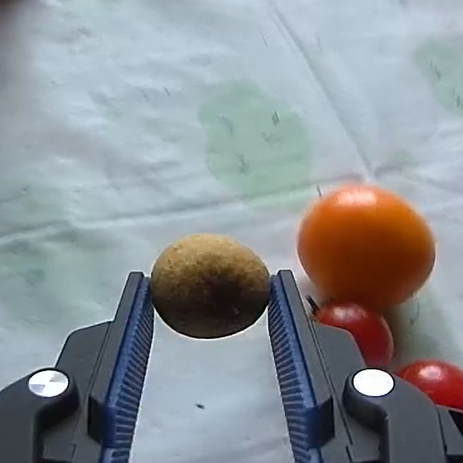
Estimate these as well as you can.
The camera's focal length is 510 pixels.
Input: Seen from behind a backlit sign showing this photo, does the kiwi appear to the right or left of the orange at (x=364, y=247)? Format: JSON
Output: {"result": "right"}
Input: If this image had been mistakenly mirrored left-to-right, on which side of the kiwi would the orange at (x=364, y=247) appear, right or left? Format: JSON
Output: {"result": "left"}
